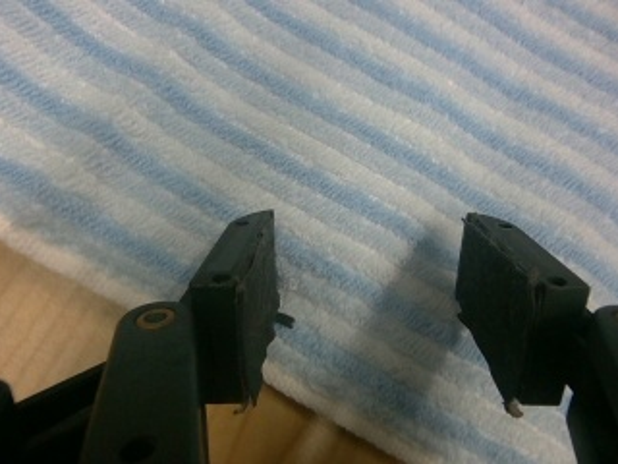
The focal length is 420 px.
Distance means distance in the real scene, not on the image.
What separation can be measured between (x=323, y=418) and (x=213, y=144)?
9.6 centimetres

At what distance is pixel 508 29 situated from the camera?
0.153 metres

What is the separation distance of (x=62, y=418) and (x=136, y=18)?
131 mm

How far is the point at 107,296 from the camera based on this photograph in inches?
5.20

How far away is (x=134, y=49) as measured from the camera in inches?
5.72

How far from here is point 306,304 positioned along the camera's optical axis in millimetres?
135

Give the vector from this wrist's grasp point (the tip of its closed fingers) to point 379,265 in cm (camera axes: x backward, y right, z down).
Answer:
(-2.5, 0.8, 0.4)

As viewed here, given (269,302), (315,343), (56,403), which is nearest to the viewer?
(56,403)

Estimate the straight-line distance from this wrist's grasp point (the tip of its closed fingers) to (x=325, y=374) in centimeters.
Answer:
4.2

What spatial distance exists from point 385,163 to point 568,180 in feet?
0.219

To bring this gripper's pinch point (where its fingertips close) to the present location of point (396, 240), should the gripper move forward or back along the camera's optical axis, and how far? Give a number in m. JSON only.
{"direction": "forward", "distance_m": 0.027}

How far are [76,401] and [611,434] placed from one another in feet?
0.274

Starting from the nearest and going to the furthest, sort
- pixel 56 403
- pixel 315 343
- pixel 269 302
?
pixel 56 403
pixel 269 302
pixel 315 343

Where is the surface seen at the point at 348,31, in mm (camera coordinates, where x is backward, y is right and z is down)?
(-151, 14, -72)

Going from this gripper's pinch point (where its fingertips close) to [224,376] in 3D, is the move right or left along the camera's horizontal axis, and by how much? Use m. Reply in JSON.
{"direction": "left", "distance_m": 0.031}

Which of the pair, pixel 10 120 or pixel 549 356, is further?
pixel 10 120

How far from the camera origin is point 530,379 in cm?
7.7

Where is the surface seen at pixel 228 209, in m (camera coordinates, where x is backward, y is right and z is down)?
(-0.138, -0.026, -0.007)

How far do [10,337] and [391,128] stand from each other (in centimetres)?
13.8

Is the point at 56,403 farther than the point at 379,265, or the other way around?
the point at 379,265

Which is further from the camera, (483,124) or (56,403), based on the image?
(483,124)

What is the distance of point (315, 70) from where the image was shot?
0.488ft

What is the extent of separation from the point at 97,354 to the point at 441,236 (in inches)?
4.56

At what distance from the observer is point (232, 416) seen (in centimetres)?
13.1

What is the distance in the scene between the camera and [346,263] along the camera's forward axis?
0.137 meters

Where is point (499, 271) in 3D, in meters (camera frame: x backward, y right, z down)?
(-0.085, 0.040, 0.008)

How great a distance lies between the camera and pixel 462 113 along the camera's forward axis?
0.149 metres
